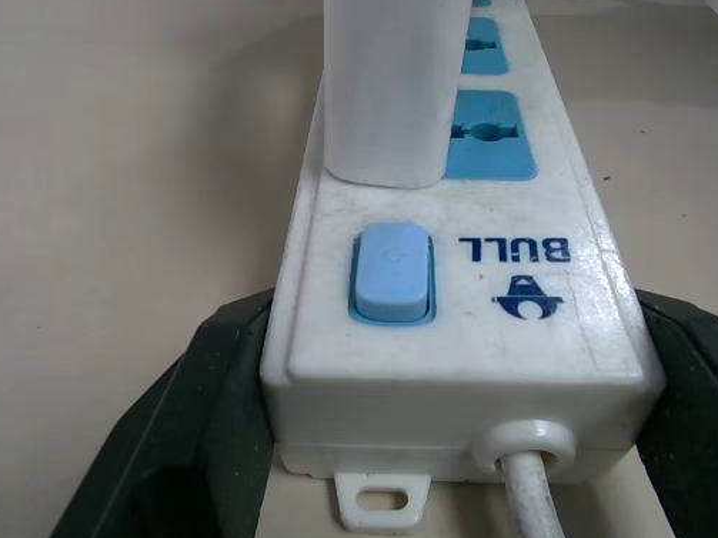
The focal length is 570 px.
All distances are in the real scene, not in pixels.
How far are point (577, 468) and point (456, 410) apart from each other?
0.028 metres

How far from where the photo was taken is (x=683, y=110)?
188 millimetres

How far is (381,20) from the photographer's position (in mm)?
80

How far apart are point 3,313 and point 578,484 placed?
12.1 centimetres

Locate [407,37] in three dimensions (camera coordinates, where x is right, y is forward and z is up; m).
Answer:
(0.007, 0.082, 0.034)

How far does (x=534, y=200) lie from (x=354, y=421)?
0.169 feet

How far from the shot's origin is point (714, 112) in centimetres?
18.8

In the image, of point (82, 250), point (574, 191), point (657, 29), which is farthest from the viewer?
point (657, 29)

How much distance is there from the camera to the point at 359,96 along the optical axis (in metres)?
0.091

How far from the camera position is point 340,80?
0.297 ft

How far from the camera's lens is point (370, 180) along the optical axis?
102 mm

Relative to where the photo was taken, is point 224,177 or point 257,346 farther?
point 224,177

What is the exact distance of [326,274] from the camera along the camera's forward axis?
9.0 centimetres

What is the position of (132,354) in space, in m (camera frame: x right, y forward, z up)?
(-0.046, 0.118, -0.017)

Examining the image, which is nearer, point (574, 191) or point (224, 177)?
point (574, 191)

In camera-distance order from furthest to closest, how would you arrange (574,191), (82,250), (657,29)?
(657,29)
(82,250)
(574,191)

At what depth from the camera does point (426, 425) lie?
0.278ft

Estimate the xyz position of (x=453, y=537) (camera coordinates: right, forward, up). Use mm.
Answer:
(16, 95, -46)

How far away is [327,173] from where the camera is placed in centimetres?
10.8

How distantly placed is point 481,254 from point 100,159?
0.391 feet

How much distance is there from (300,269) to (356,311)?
14mm
